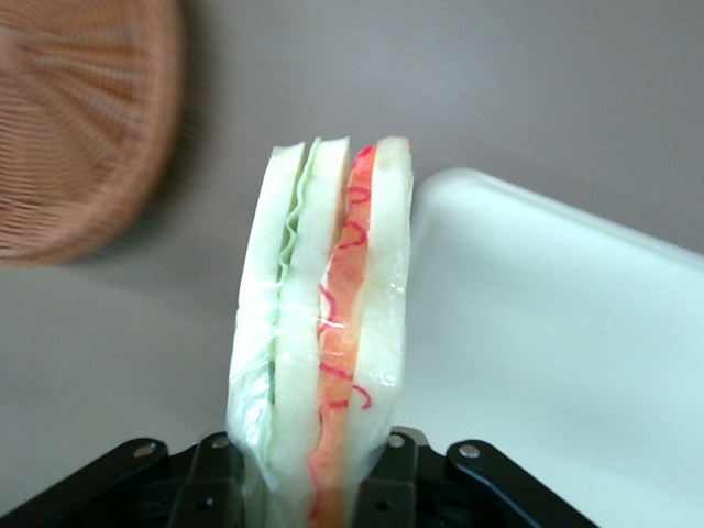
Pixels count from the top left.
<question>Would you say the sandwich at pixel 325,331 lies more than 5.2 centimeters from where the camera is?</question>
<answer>Yep</answer>
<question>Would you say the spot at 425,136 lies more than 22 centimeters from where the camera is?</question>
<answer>Yep</answer>
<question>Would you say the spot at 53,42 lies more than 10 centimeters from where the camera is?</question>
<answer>Yep</answer>
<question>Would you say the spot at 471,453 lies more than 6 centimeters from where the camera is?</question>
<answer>Yep</answer>
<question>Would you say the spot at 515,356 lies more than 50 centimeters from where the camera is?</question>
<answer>Nope</answer>
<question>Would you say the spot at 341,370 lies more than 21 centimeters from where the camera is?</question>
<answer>Nope</answer>
